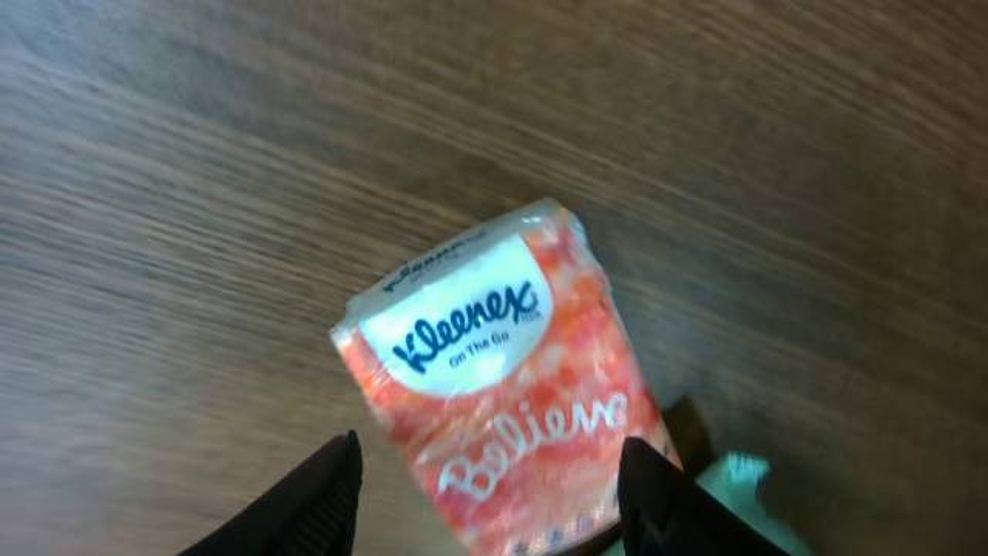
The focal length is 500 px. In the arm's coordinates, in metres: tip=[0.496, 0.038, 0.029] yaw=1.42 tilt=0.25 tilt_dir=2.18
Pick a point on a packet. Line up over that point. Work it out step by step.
Packet: at (482, 340)
Where the gripper would land: (478, 428)
Gap right in the picture ≈ 0.001 m
Gap up in the picture ≈ 0.020 m
Picture right, in the arm's axes = (cos(yaw), sin(yaw)) = (cos(1.42), sin(1.42)) = (0.150, 0.989)
Picture up, in the arm's axes = (-sin(yaw), cos(yaw)) = (-0.989, 0.150)
Move = gap right · picture right + gap up · picture up = 0.001 · (0.150, 0.989) + 0.020 · (-0.989, 0.150) = (-0.020, 0.004) m
Target = tip + move = (0.496, 0.038) + (-0.020, 0.004) = (0.476, 0.042) m
Length of the move = √((-0.020)² + 0.004²) = 0.02040 m
Lined up before the move (within 0.02 m)? 0.02040 ≥ 0.02, so no
